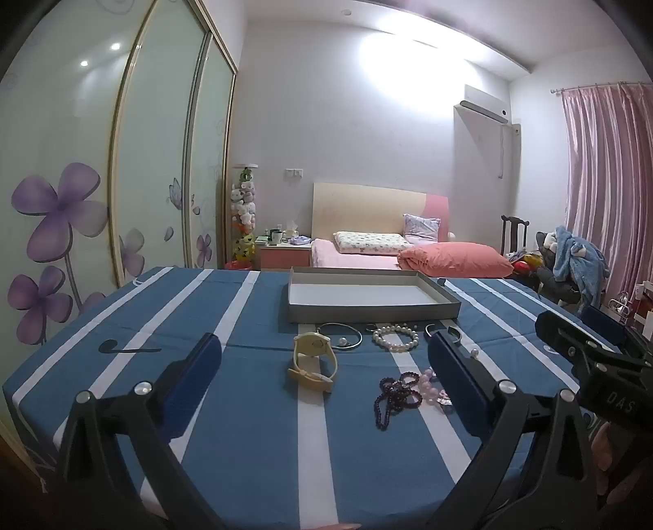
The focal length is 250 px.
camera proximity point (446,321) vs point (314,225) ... Point (446,321).
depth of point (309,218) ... 8.0 ft.
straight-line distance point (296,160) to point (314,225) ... 2.2 ft.
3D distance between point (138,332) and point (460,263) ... 5.0 ft.
